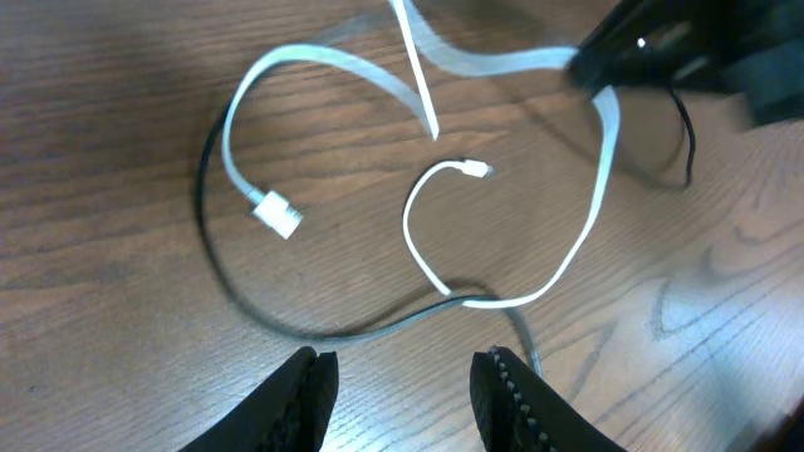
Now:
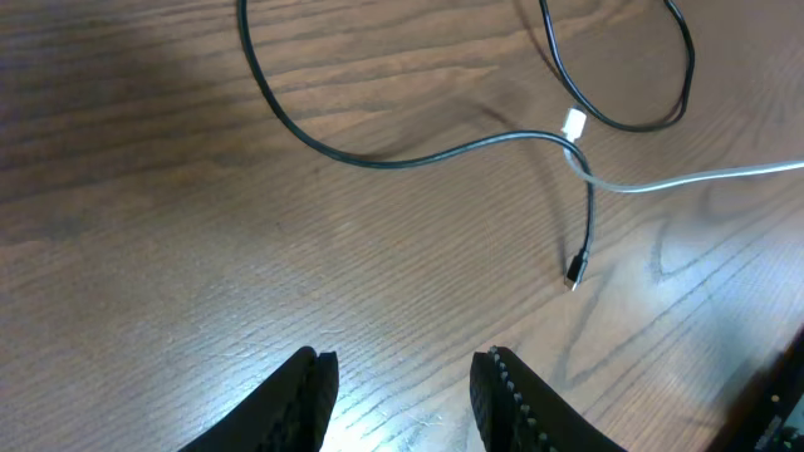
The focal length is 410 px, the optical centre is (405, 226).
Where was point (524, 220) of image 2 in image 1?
[528, 275]
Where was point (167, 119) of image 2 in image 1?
[208, 176]
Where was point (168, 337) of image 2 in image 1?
[194, 375]
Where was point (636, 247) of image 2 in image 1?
[637, 305]
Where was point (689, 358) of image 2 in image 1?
[690, 417]
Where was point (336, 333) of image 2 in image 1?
[346, 378]
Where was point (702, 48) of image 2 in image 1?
[703, 115]
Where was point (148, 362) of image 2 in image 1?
[174, 398]
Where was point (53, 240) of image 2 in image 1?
[101, 282]
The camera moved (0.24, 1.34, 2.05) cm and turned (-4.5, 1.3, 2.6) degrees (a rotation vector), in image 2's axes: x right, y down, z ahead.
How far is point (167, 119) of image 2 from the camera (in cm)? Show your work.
Match in image 1: (208, 176)
Lens distortion: small
Without the rotation = (208, 176) rotated by (4.5, -1.3, -2.6) degrees = (191, 152)
Shift in y = 152 - 119 = 33 px
Pixels from centre = 152 - 226 = -74 px
Depth = (focal length * move down - pixels from centre * move ahead) / shift = (410 * 1.34 - (-74) * 2.05) / 33 = (549.4 - (-151.7)) / 33 = 701.1 / 33 = 21.2 cm
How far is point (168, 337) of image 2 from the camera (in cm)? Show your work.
Match in image 1: (194, 375)
Lens distortion: small
Without the rotation = (194, 375) rotated by (4.5, -1.3, -2.6) degrees = (194, 350)
Shift in x = 194 - 168 = 26 px
Pixels from centre = 194 - 405 = -211 px
Depth = (focal length * move right - pixels from centre * move ahead) / shift = (410 * 0.24 - (-211) * 2.05) / 26 = (98.4 - (-432.55)) / 26 = 530.95 / 26 = 20.4 cm
